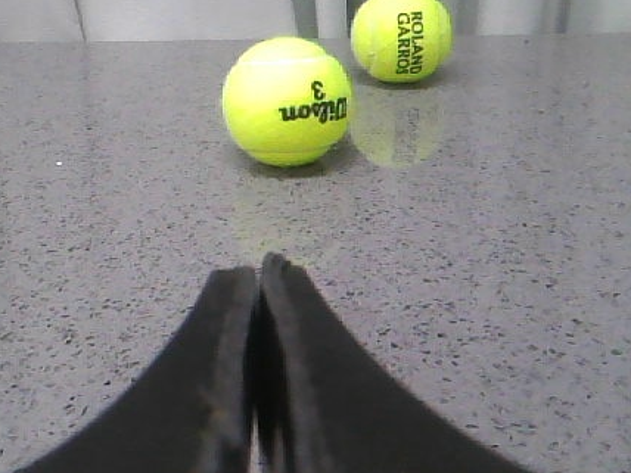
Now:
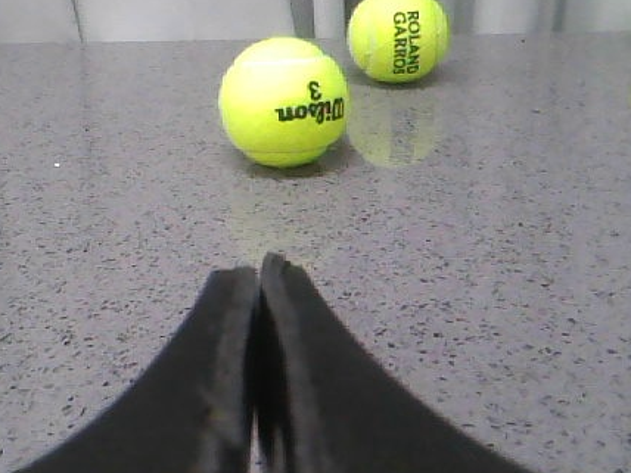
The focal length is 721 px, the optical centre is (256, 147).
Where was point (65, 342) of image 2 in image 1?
[67, 341]
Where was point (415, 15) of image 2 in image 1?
[418, 16]
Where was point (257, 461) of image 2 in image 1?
[258, 462]
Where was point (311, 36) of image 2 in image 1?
[314, 36]
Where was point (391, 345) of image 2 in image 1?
[394, 345]
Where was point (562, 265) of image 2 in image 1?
[566, 266]
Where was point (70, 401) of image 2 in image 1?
[71, 400]
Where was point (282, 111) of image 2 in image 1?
[285, 110]
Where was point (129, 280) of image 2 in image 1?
[130, 279]
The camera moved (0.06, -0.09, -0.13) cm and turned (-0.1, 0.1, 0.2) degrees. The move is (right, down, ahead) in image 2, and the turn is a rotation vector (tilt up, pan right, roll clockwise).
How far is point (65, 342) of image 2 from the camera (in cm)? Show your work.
In image 1: (67, 341)
Lens distortion: small
With the camera's turn undone = (67, 341) rotated by (0.1, -0.1, -0.2) degrees = (66, 340)
Shift in y = 340 - 342 = -2 px, too small to triangulate
Depth ≈ 26.1 cm
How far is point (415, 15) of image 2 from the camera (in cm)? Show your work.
In image 1: (418, 16)
Lens distortion: small
With the camera's turn undone = (418, 16) rotated by (0.1, -0.1, -0.2) degrees = (416, 14)
Shift in x = 416 - 415 = 1 px, too small to triangulate
Depth ≈ 48.6 cm
